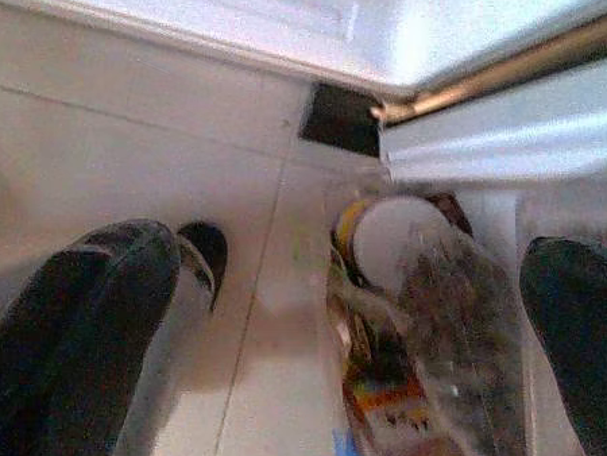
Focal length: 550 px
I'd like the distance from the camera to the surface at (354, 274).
Around 46.8 centimetres.

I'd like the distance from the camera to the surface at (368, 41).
Around 53.6 centimetres.

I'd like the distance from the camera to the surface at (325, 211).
Around 64.1 centimetres.

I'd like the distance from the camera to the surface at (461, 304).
Around 37.7 centimetres.

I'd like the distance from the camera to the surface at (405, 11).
Around 50.6 centimetres.

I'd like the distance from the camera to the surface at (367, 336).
Around 44.3 centimetres.

